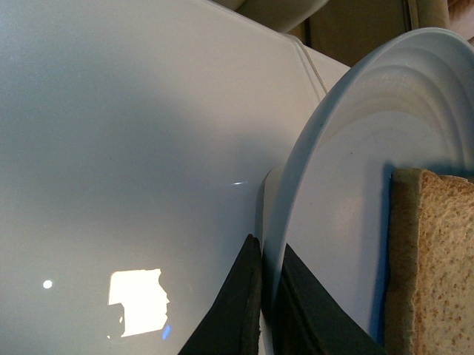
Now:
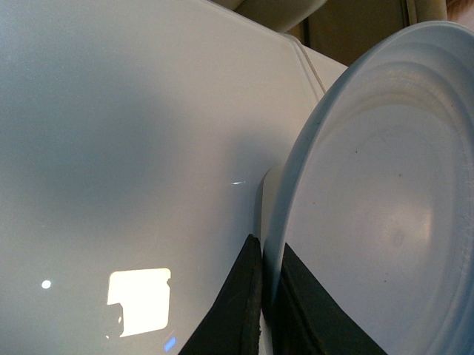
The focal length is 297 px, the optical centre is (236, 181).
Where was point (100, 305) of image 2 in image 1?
[101, 305]
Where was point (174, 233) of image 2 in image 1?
[175, 233]
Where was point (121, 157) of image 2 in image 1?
[123, 158]
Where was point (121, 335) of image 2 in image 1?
[123, 335]
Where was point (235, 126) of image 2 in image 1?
[236, 126]
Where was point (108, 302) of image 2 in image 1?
[109, 303]
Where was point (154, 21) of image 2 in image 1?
[156, 22]
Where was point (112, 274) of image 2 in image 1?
[114, 274]
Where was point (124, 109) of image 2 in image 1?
[125, 110]
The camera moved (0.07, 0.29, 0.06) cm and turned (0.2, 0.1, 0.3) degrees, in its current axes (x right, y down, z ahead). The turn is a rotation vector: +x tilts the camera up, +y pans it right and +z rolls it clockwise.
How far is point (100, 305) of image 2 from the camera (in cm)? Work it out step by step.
Match in image 1: (101, 305)
Lens distortion: small
Without the rotation = (101, 305) rotated by (-0.2, -0.1, -0.3) degrees = (101, 307)
Shift in y = 307 - 305 = 2 px, too small to triangulate
Estimated depth ≈ 32.3 cm
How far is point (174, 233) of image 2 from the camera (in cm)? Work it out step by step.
Match in image 1: (175, 233)
Lens distortion: small
Without the rotation = (175, 233) rotated by (-0.2, -0.1, -0.3) degrees = (175, 234)
Shift in x = 175 - 174 = 1 px, too small to triangulate
Estimated depth ≈ 38.5 cm
